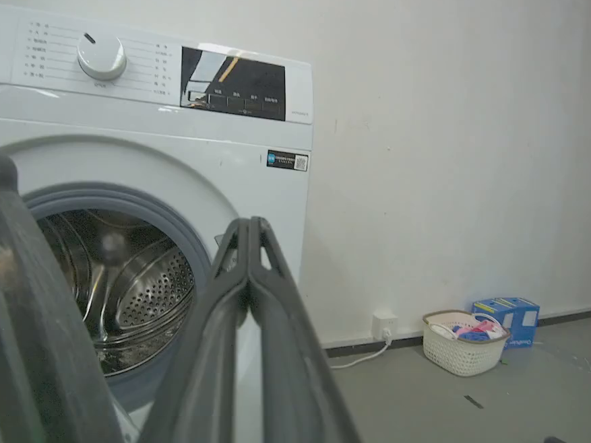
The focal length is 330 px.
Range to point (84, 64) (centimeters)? That's 35.2 cm.
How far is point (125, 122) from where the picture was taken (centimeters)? 38.6 cm.
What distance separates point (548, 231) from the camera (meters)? 1.646 m, roughly.
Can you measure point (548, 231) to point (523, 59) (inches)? ~31.2 in
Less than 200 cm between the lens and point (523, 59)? Yes
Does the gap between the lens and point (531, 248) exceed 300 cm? No
